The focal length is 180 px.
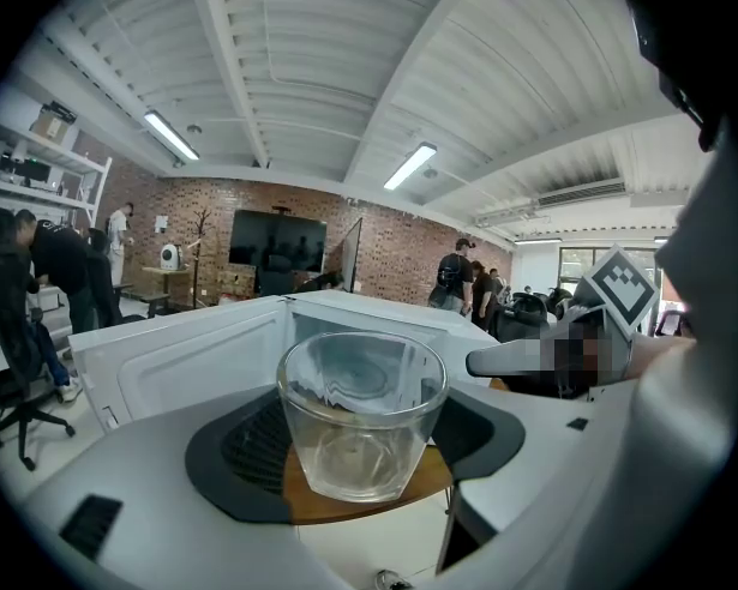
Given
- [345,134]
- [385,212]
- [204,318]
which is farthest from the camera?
[385,212]

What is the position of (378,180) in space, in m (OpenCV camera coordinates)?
(0.202, -2.255, 3.178)

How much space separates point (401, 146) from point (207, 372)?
298.3cm

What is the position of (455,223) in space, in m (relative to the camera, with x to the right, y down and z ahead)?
(2.104, -1.721, 3.974)

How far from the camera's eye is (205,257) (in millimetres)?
2359

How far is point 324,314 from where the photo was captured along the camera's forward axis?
370 millimetres

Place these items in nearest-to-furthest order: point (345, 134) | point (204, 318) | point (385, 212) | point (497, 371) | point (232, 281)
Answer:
point (497, 371) → point (204, 318) → point (345, 134) → point (232, 281) → point (385, 212)

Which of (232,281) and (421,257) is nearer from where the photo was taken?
(232,281)

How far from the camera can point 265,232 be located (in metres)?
2.036

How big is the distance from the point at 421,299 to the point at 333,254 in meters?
2.142

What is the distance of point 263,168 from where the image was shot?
2.522 metres

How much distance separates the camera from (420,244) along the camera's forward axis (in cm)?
373.6

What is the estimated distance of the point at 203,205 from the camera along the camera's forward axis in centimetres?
222.9

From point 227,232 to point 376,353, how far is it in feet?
11.544

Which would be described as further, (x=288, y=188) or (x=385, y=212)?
(x=385, y=212)

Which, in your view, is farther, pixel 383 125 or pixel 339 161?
pixel 339 161

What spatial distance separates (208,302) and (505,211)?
6086 mm

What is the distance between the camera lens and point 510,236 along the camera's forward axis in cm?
417.4

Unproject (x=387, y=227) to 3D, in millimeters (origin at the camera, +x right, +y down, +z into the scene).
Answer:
(363, -1349, 3438)

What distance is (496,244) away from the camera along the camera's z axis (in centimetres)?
436.5

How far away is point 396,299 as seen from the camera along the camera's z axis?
12.202 feet

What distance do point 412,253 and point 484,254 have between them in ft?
7.416

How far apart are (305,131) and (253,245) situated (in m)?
1.770
